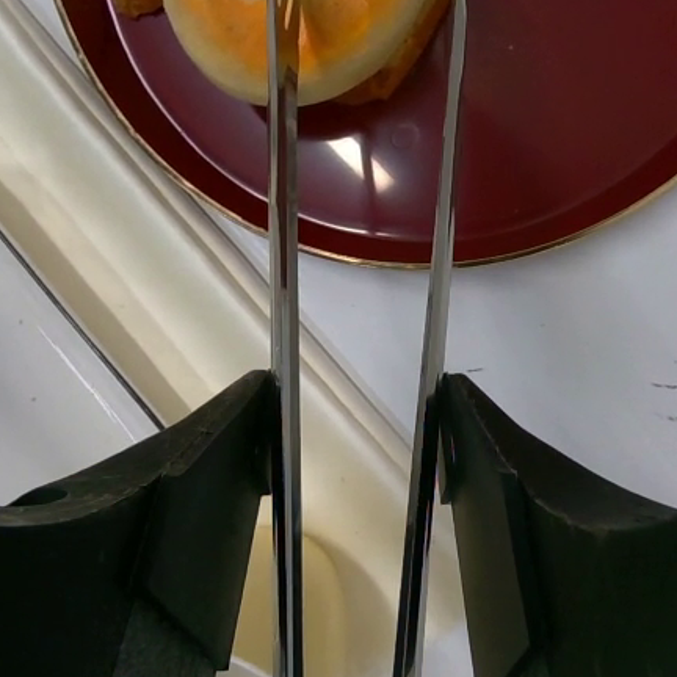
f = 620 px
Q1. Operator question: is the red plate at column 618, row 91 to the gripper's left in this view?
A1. Nope.

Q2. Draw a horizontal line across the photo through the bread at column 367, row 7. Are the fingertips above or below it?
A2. Below.

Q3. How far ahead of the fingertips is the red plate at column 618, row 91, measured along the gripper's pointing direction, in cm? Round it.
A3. 14 cm.

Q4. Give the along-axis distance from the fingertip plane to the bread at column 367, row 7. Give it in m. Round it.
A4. 0.11 m.

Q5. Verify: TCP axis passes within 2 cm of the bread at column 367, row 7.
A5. Nope.

